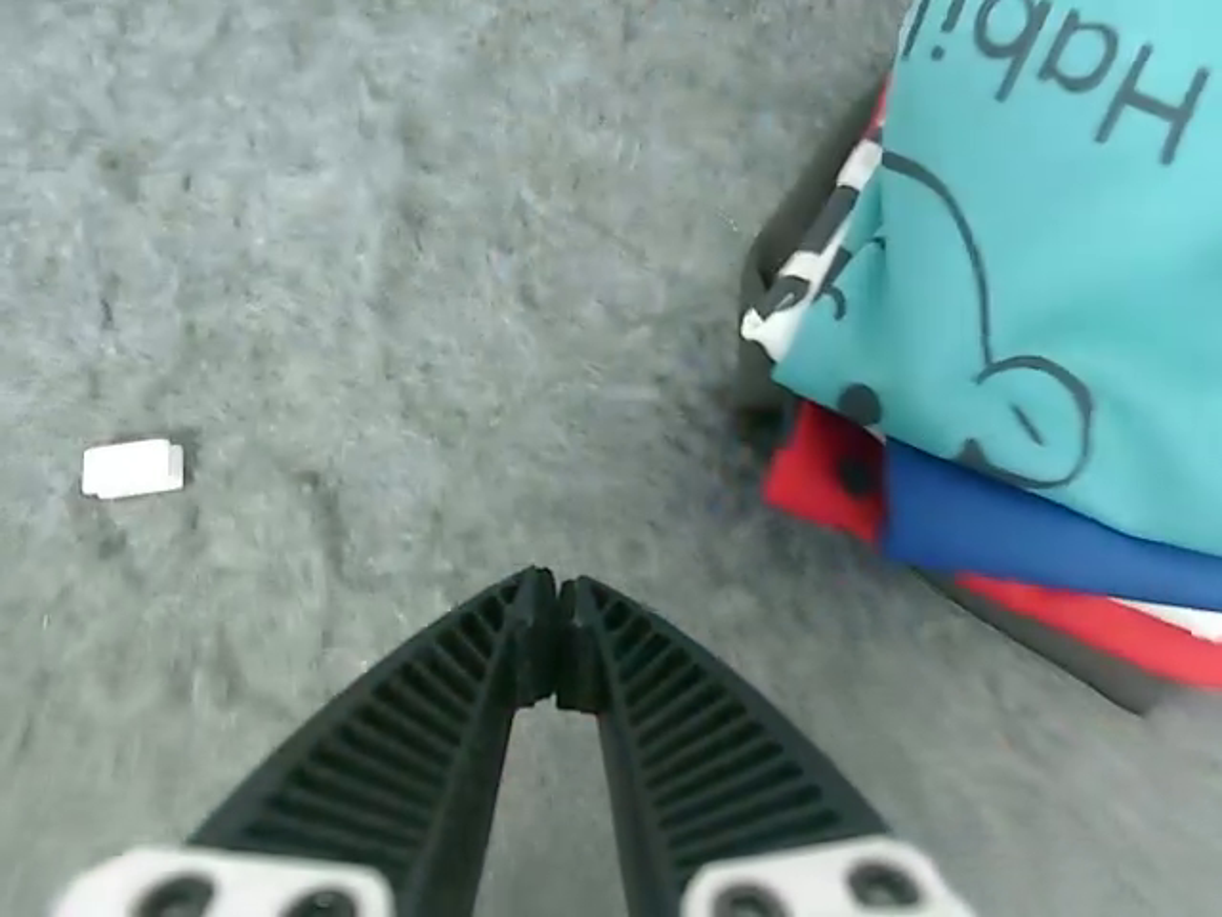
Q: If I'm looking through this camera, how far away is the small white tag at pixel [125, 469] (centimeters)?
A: ~20.9 cm
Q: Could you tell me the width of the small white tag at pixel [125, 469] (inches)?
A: ~0.5 in
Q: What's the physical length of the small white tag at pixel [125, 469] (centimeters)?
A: ~2.4 cm
